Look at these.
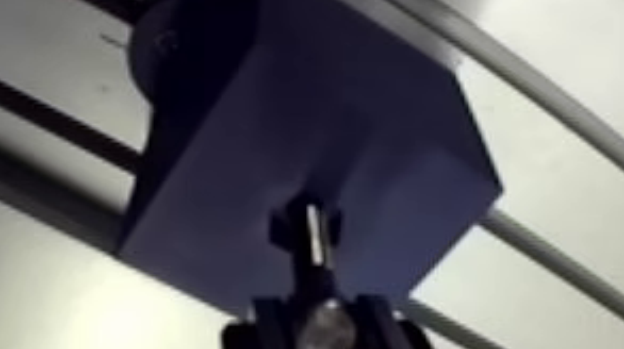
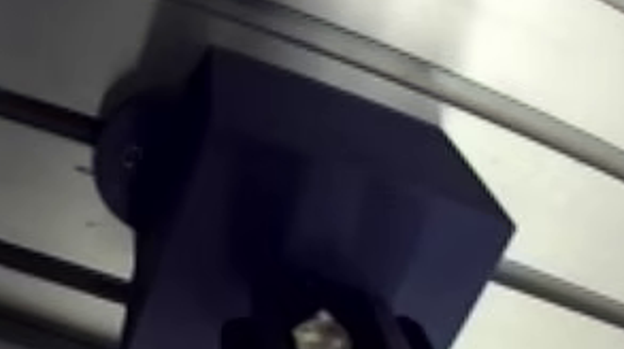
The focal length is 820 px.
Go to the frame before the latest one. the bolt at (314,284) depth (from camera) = 7.1 inches
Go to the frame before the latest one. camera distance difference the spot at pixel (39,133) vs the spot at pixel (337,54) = 2.6 inches
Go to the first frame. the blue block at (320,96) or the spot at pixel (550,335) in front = the blue block at (320,96)
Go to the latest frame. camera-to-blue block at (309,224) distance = 6.9 inches
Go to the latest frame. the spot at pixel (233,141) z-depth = 6.6 inches
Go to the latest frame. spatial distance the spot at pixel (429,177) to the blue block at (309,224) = 1.3 inches
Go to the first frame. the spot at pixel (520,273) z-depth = 12.2 inches
